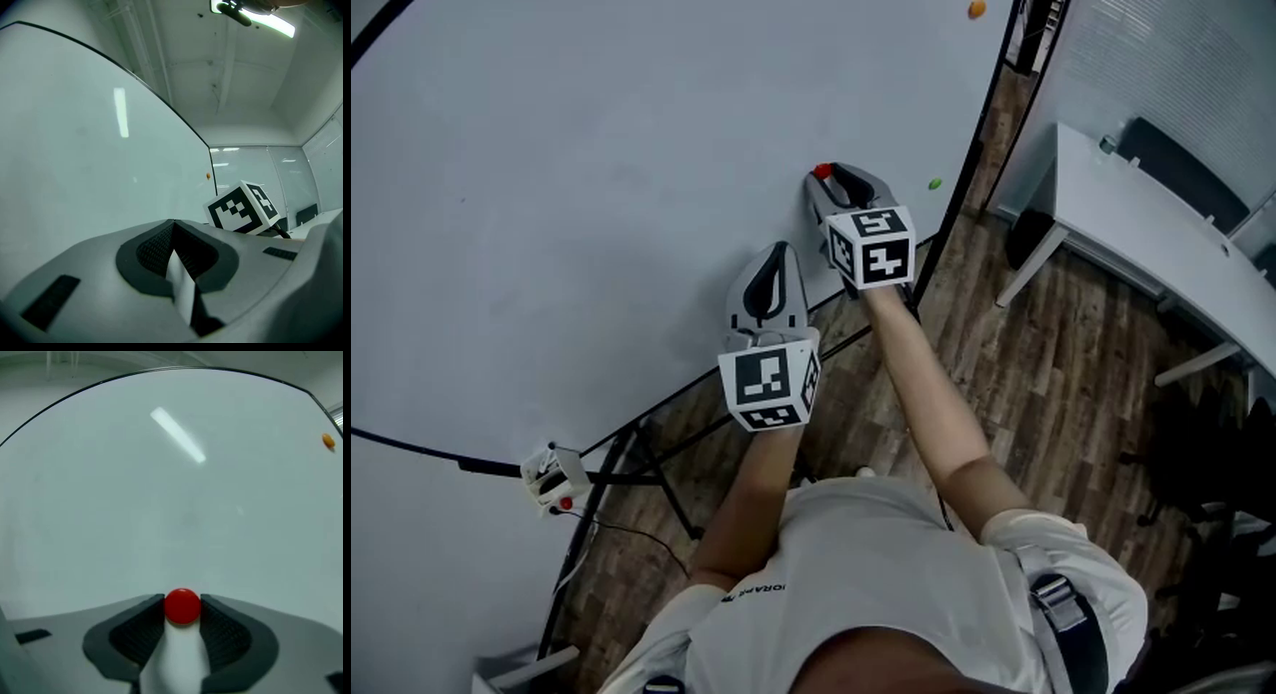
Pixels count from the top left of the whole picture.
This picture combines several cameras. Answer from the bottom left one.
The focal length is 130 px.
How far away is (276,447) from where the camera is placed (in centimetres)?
12.5

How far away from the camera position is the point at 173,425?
5.81 inches

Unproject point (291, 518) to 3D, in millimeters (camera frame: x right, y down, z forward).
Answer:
(118, -5, 103)

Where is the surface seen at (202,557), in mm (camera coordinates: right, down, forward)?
(26, 29, 106)

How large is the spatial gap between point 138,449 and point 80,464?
0.266 ft

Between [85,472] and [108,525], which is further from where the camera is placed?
[85,472]

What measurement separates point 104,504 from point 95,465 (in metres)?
0.059

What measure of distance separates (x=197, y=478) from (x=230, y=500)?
0.122 ft

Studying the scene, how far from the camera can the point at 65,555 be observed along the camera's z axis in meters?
0.121

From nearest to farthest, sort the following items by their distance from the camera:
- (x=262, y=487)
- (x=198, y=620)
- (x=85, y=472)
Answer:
1. (x=198, y=620)
2. (x=262, y=487)
3. (x=85, y=472)

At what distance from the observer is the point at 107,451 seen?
0.488 feet

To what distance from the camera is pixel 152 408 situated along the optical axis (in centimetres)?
16.3

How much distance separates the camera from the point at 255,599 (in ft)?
0.299

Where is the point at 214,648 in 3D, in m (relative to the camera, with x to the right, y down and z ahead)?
(0.028, 0.088, 0.069)

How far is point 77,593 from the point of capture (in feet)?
0.360

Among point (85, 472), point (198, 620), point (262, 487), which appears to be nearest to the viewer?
point (198, 620)

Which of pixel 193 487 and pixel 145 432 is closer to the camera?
pixel 193 487

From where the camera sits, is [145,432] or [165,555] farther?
[145,432]

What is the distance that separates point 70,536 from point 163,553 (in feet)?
0.335

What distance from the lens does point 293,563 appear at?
93mm

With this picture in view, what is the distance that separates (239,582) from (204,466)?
11.3 cm

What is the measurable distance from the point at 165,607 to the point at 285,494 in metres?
0.159

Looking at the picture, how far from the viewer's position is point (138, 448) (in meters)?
0.143
